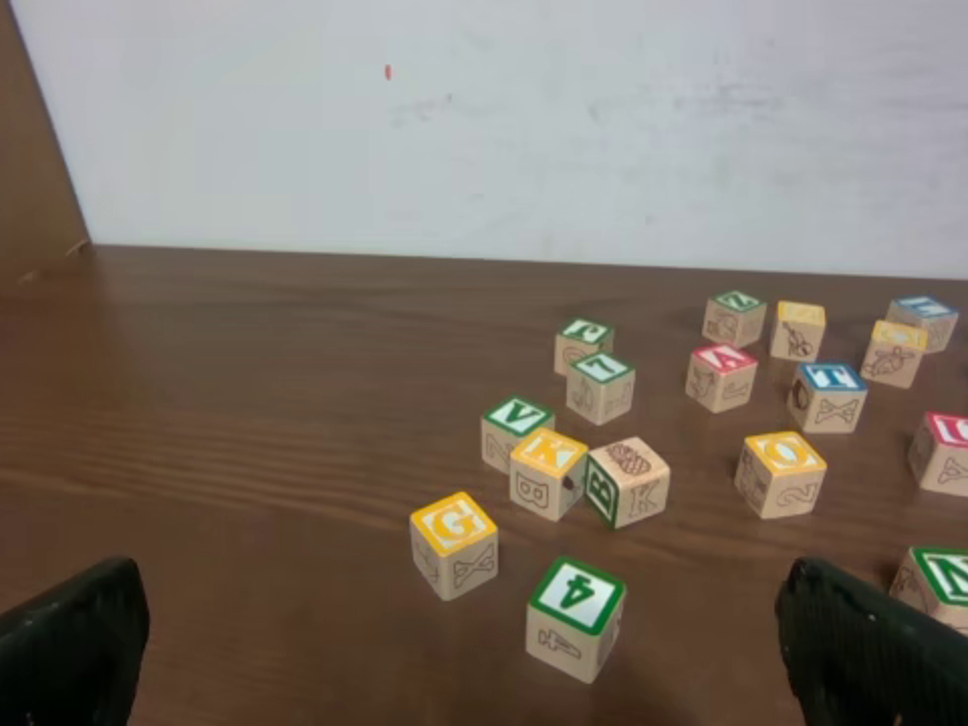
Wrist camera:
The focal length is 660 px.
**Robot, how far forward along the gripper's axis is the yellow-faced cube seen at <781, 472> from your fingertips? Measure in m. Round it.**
0.19 metres

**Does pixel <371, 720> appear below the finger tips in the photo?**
yes

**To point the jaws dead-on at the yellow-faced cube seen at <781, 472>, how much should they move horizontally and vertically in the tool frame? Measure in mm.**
right by 157 millimetres, then down by 114 millimetres

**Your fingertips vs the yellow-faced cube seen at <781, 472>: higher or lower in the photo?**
lower

